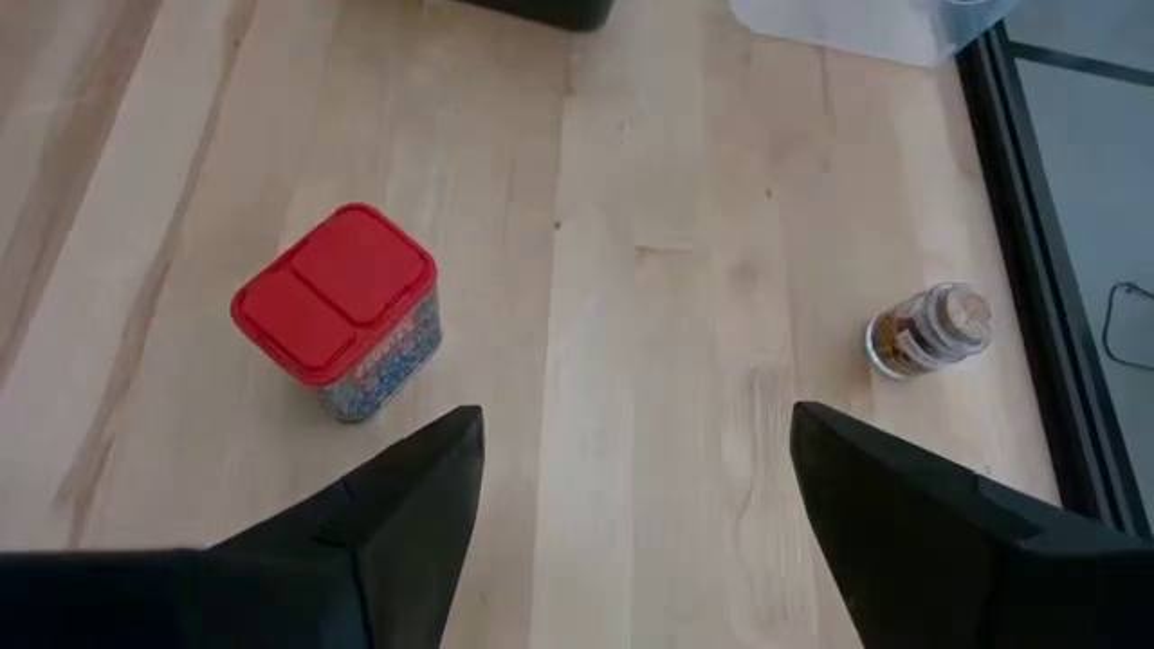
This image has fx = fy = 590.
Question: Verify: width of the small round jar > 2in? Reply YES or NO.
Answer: NO.

